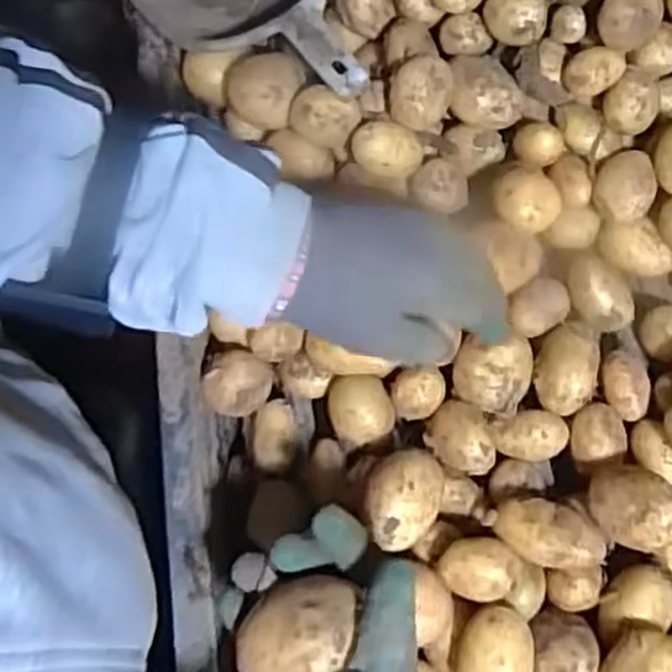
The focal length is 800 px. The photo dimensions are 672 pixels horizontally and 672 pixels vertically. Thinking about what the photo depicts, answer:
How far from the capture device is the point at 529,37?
1.816 feet

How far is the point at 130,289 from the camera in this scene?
419mm

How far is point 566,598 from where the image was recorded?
50.3 centimetres

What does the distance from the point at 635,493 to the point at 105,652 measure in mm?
290

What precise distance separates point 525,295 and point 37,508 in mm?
339

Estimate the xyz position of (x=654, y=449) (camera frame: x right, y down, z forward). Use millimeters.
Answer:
(212, 73, 532)

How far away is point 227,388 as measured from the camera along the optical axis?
0.561m

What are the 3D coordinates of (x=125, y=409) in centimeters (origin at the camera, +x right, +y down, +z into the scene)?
(-18.3, 5.7, 78.6)

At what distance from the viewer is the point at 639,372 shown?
1.781 feet

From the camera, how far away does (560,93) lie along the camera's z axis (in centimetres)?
55.9

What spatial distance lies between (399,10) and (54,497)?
0.424 m

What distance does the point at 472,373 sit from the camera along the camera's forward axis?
552 millimetres

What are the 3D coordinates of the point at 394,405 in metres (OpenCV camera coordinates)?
(0.042, 0.042, 0.556)

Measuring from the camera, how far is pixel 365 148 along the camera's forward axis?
58.0cm

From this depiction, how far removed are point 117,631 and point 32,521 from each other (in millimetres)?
89

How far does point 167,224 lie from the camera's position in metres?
0.414

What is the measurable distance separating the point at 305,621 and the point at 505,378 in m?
0.204
